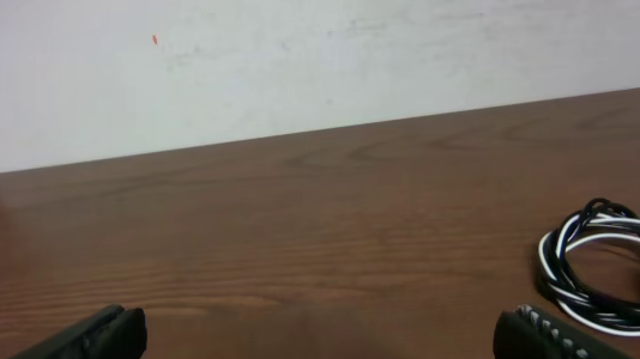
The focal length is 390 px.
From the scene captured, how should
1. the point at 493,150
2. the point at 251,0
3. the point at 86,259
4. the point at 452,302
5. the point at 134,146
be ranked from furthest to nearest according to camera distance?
the point at 134,146, the point at 251,0, the point at 493,150, the point at 86,259, the point at 452,302

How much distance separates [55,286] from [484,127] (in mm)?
550

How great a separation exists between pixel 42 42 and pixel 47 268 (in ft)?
1.090

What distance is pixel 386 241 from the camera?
0.368 metres

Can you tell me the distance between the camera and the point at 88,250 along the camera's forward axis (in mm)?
417

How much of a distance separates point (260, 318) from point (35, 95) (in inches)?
20.37

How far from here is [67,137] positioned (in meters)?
0.611

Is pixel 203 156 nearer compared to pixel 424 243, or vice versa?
pixel 424 243

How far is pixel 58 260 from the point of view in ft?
1.343

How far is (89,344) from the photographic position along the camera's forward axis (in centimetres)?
7.8

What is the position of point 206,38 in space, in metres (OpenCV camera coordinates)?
(-0.157, -0.196, 0.547)

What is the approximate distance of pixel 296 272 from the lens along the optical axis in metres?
0.348

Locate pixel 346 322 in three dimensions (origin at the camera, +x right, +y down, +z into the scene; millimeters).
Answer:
(21, 109, 293)

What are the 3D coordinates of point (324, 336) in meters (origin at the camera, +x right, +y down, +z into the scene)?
(0.003, 0.117, 0.285)

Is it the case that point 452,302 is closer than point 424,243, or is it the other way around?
point 452,302

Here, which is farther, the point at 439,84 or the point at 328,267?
the point at 439,84

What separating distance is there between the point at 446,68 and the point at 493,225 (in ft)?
0.971

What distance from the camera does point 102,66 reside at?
560 mm

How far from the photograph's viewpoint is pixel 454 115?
0.601 m

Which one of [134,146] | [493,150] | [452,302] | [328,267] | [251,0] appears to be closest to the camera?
[452,302]

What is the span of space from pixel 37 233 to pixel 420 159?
1.552 ft

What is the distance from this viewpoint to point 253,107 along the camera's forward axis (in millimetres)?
596

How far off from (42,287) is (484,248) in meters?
0.420
